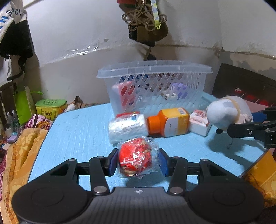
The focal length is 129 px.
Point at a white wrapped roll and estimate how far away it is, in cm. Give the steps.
Pixel: (128, 127)
Edges: (108, 131), (146, 121)
Size in the image = sqrt((146 - 108)^2 + (131 - 121)^2) = 39 px
Real size: about 6.9 cm
Depth = focal length * real size / size in the image = 129 * 6.9 / 39 = 22.8 cm
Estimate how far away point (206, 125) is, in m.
0.23
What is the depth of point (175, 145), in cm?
22.6
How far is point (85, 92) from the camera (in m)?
1.00
